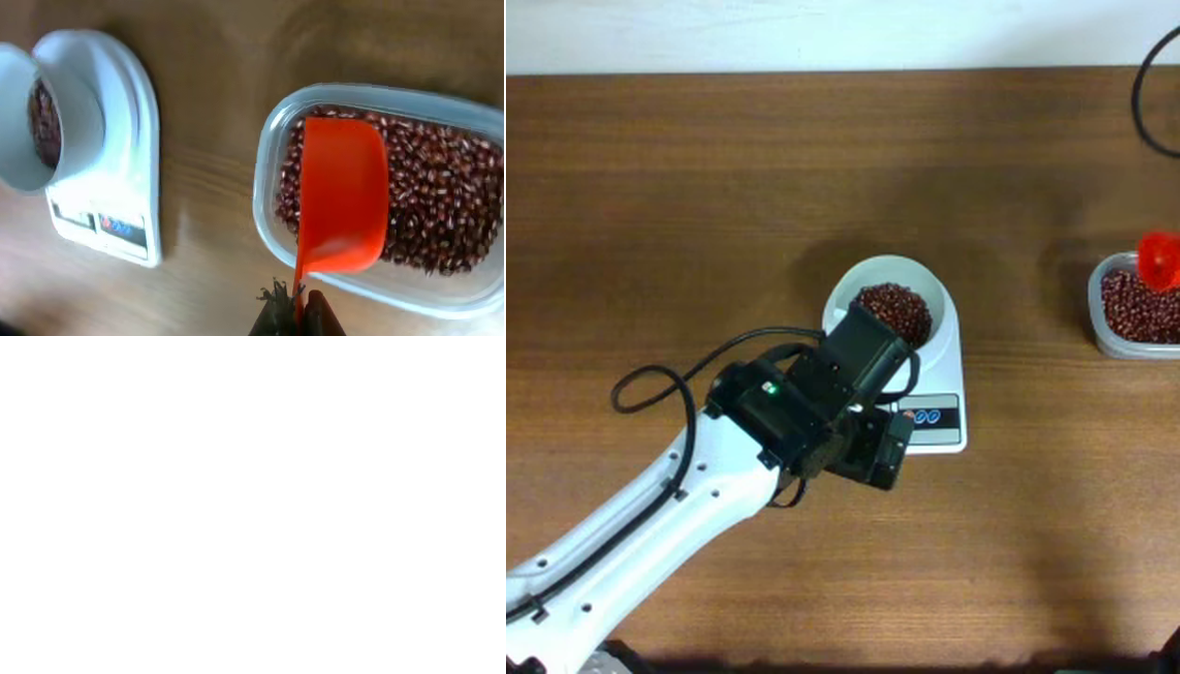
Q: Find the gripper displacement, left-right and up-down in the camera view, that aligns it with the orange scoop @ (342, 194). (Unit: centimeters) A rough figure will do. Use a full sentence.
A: In the wrist camera view, aligning the jaws with the orange scoop @ (342, 194) takes a move of 1 centimeter right and 3 centimeters up.
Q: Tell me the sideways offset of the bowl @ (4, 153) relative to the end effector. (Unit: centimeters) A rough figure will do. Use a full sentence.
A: To be in line with the bowl @ (4, 153), the fingertips should slide 28 centimeters left.
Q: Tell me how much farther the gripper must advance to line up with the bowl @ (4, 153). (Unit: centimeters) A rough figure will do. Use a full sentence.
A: In the pointing direction, the distance still to close between the jaws and the bowl @ (4, 153) is 22 centimeters.
